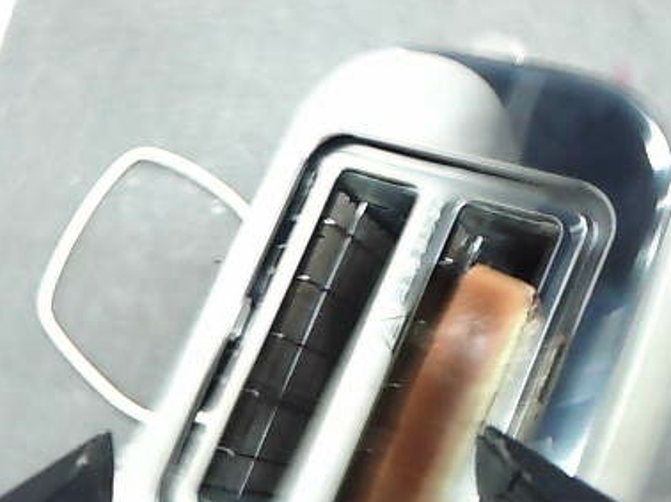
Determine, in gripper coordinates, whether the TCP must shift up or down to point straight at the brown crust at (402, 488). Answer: Down.
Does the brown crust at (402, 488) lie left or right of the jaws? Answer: Right.
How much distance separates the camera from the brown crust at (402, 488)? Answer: Approximately 261 mm.
